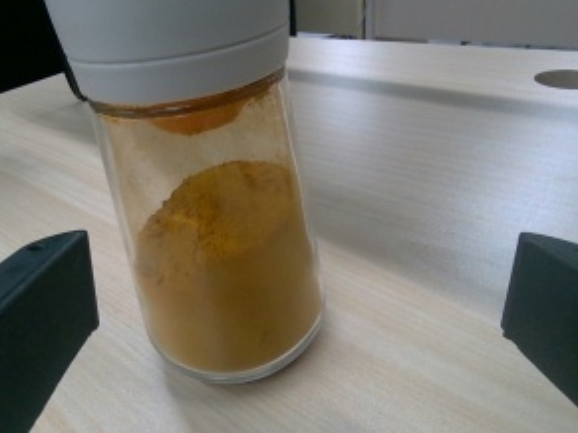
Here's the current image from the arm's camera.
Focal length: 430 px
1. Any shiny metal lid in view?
Nope.
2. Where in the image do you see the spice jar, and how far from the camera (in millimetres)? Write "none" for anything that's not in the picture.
(x=211, y=185), 127 mm
